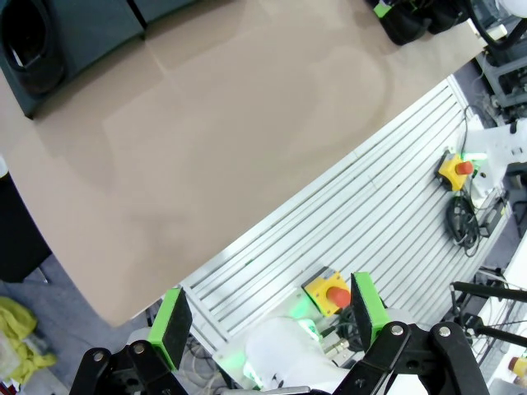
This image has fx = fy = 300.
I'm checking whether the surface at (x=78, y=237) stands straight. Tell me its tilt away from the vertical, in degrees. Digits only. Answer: 90
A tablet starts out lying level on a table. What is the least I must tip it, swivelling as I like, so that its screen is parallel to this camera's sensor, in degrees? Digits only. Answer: 16
